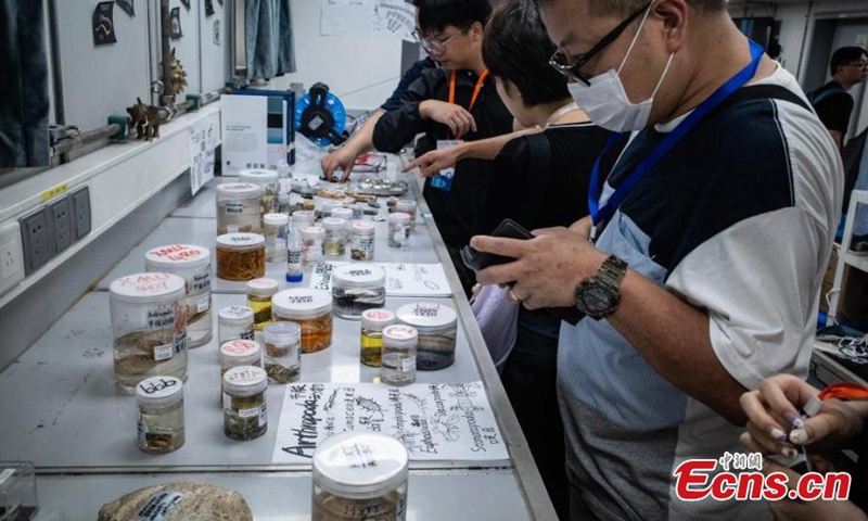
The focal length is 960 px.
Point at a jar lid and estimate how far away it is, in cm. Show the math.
Pixel: (360, 465)
Edge pixels: (314, 466), (408, 462)
Size in pixels = sqrt((408 - 314)^2 + (466 - 462)^2) = 94 px
Physical size: about 8.9 cm
Depth = focal length * physical size / size in pixels = 960 * 8.9 / 94 = 90.9 cm
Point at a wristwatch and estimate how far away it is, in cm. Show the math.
Pixel: (601, 290)
Edge pixels: (586, 315), (620, 259)
Size in pixels = sqrt((620 - 586)^2 + (315 - 259)^2) = 66 px
Physical size: about 7.0 cm
Depth = focal length * physical size / size in pixels = 960 * 7.0 / 66 = 101.8 cm
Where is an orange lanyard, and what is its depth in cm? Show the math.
Pixel: (474, 90)
Edge pixels: (455, 138), (486, 68)
Size in pixels = sqrt((486 - 455)^2 + (138 - 68)^2) = 77 px
Physical size: about 17.1 cm
Depth = focal length * physical size / size in pixels = 960 * 17.1 / 77 = 213.2 cm
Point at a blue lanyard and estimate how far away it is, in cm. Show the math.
Pixel: (664, 144)
Edge pixels: (588, 207), (762, 55)
Size in pixels = sqrt((762 - 588)^2 + (207 - 55)^2) = 231 px
Physical size: about 26.0 cm
Depth = focal length * physical size / size in pixels = 960 * 26.0 / 231 = 108.1 cm
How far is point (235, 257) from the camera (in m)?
1.52
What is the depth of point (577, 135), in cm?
147.0
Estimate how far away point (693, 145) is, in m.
1.04
